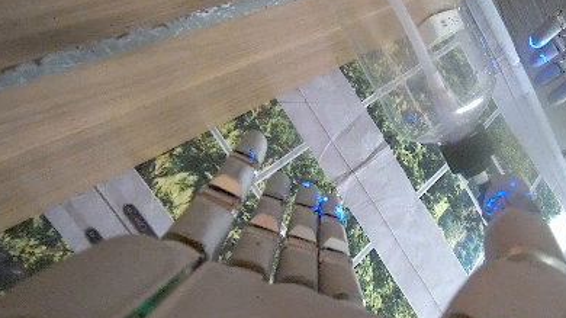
- From the viewpoint of this shot, is the bottle at (459, 74) under 40 cm away? True or false?
- True.
- What is the Euclidean distance between the bottle at (459, 74) and the surface at (511, 9)? (Unit: centimeters) Use a full sentence.
- The bottle at (459, 74) and the surface at (511, 9) are 151.7 cm apart.
- Quick check: how far is the surface at (173, 218) from the surface at (45, 6)? (Unit: centimeters) Use a full sentence.
- Between the surface at (173, 218) and the surface at (45, 6), the distance is 31.8 cm.
- Camera-to-surface at (173, 218) range? (Unit: centimeters) Use a full sentence.
- The distance between the lens and the surface at (173, 218) is 46.5 cm.
- The surface at (511, 9) — depth? (Unit: centimeters) Use a full sentence.
- In camera coordinates, the surface at (511, 9) has a depth of 129.8 cm.
